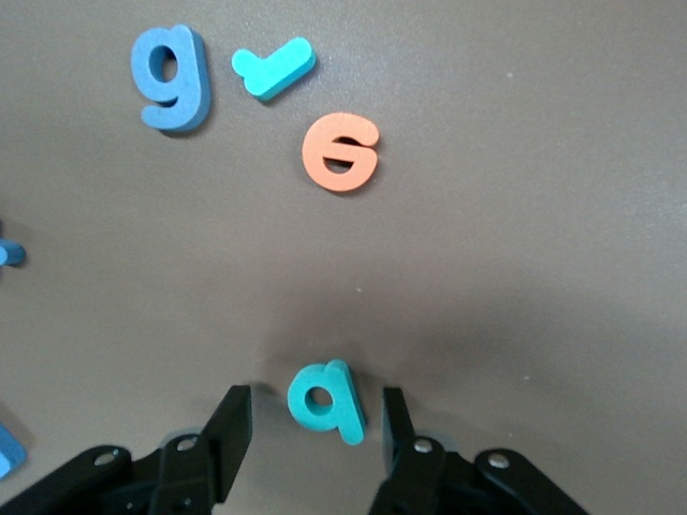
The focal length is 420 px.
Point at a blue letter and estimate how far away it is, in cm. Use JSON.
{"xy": [183, 97], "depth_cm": 14.1}
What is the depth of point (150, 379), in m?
0.168
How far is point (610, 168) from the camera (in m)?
0.139
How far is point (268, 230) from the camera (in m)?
0.153
